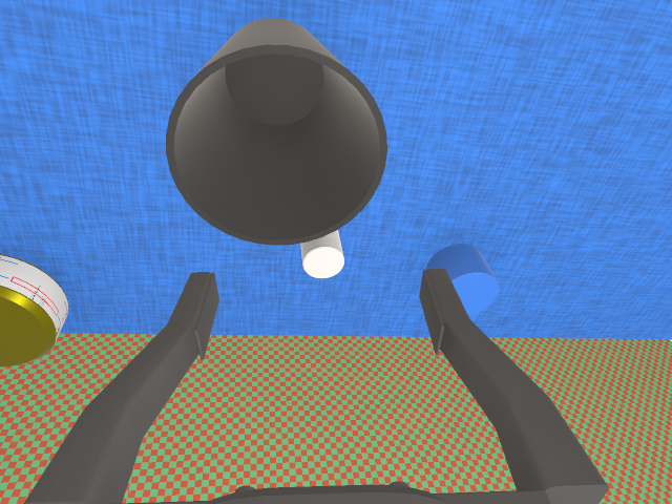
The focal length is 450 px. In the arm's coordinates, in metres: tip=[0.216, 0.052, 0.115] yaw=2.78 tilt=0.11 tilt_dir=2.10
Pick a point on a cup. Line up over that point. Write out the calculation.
Cup: at (276, 138)
Going straight down, the gripper lands at: (301, 154)
Error right in the image ≈ -0.015 m
Error up in the image ≈ 0.020 m
Image right, in the arm's axes = (cos(yaw), sin(yaw)) = (cos(2.78), sin(2.78)) = (-0.935, 0.354)
Image up, in the arm's axes = (-sin(yaw), cos(yaw)) = (-0.354, -0.935)
Move = error right × image right + error up × image up = -0.015 × (-0.935, 0.354) + 0.020 × (-0.354, -0.935) = (0.007, -0.024) m
Target = tip + move = (0.216, 0.052) + (0.007, -0.024) = (0.223, 0.028) m
Distance to move = √(0.007² + (-0.024)²) = 0.025 m
Already lined up (within 0.02 m)? 0.025 ≥ 0.02, so no
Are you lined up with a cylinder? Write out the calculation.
Cylinder: at (467, 275)
Going straight down, the gripper lands at: (301, 154)
Error right in the image ≈ 0.114 m
Error up in the image ≈ -0.083 m
Image right, in the arm's axes = (cos(yaw), sin(yaw)) = (cos(2.78), sin(2.78)) = (-0.935, 0.354)
Image up, in the arm's axes = (-sin(yaw), cos(yaw)) = (-0.354, -0.935)
Move = error right × image right + error up × image up = 0.114 × (-0.935, 0.354) + (-0.083) × (-0.354, -0.935) = (-0.077, 0.118) m
Target = tip + move = (0.216, 0.052) + (-0.077, 0.118) = (0.139, 0.170) m
Distance to move = √((-0.077)² + 0.118²) = 0.141 m
Lined up (within 0.02 m)? 0.141 ≥ 0.02, so no
